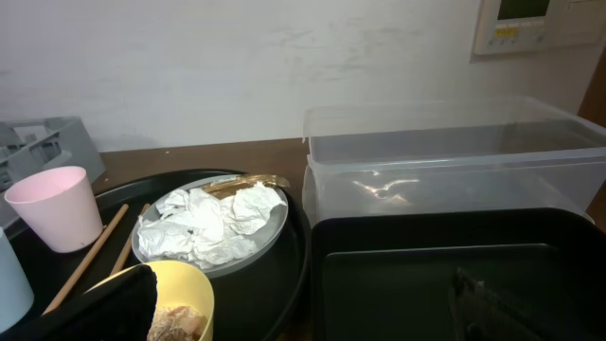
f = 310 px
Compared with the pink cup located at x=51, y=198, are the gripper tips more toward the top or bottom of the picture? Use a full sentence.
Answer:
The gripper tips are closer to the bottom edge than the pink cup located at x=51, y=198.
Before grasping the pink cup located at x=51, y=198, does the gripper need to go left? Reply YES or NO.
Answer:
YES
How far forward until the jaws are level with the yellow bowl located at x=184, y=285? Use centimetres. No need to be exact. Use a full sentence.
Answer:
Measured along the approach axis, the fingertips are short of the yellow bowl located at x=184, y=285 by 14cm.
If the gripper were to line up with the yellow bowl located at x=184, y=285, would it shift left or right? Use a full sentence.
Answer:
With the gripper as reference, the yellow bowl located at x=184, y=285 sits to the left.
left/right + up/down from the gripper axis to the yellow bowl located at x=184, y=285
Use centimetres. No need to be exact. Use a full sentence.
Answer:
To center the yellow bowl located at x=184, y=285 on the tool axis, the gripper moves 11cm to the left and 14cm down.
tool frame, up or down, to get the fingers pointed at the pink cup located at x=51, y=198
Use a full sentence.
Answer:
To aim directly at the pink cup located at x=51, y=198, the end effector must shift, in its own frame, down.
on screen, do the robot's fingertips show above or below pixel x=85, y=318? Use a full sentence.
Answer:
In the camera image, the robot's fingertips are above pixel x=85, y=318.
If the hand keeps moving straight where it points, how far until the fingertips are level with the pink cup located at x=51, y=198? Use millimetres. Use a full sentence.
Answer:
Along the gripper's pointing direction, the pink cup located at x=51, y=198 lies ahead of the fingertips by 206mm.
